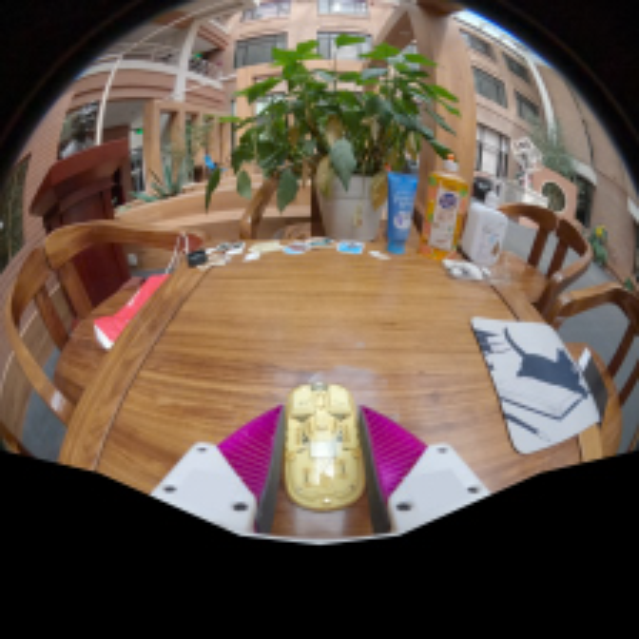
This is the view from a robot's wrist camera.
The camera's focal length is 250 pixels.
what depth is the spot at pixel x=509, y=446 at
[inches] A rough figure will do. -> Roughly 6 in.
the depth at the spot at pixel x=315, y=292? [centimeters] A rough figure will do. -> Roughly 35 cm.
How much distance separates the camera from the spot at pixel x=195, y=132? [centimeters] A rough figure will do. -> Roughly 402 cm.
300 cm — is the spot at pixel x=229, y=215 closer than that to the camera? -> Yep.
